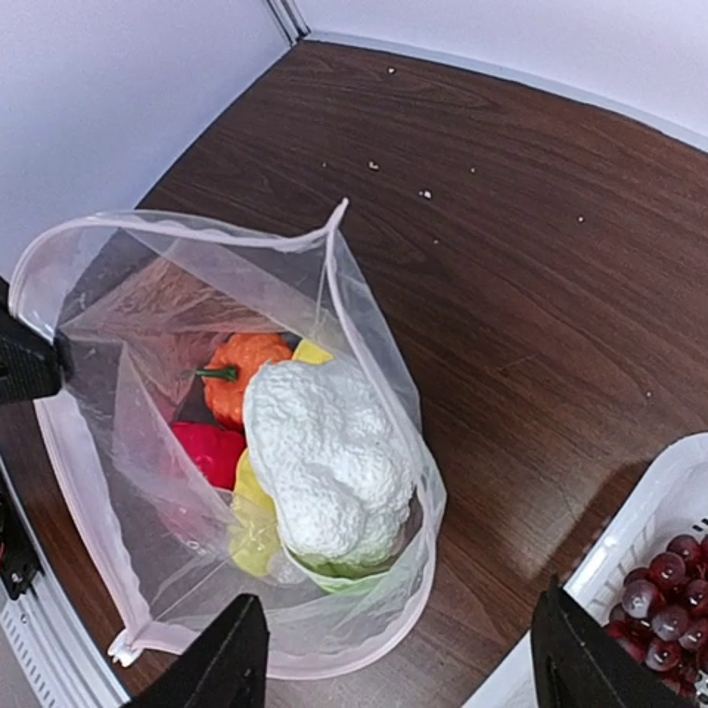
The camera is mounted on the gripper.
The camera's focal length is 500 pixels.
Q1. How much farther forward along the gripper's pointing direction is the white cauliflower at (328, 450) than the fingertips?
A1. Looks like 12.2 cm.

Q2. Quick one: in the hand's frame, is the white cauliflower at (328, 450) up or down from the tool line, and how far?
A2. Go 4.3 cm down.

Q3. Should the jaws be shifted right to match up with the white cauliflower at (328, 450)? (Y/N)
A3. N

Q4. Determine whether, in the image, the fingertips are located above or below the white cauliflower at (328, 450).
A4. In the image, the fingertips are below the white cauliflower at (328, 450).

